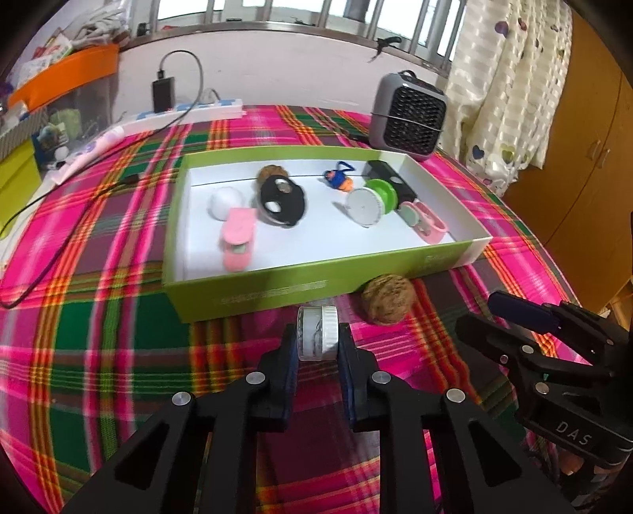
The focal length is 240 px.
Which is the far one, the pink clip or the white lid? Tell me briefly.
The pink clip lies farther out.
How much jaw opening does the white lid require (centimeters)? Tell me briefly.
1.8 centimeters or so.
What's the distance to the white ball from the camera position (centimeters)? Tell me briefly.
Maybe 16.2 centimeters.
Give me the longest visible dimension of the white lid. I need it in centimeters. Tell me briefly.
around 2.6 centimeters
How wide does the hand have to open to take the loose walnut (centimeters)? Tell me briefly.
Just about 3.0 centimeters.
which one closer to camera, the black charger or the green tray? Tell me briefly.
The green tray is closest.
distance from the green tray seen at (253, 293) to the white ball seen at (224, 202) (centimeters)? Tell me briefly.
roughly 8.3 centimeters
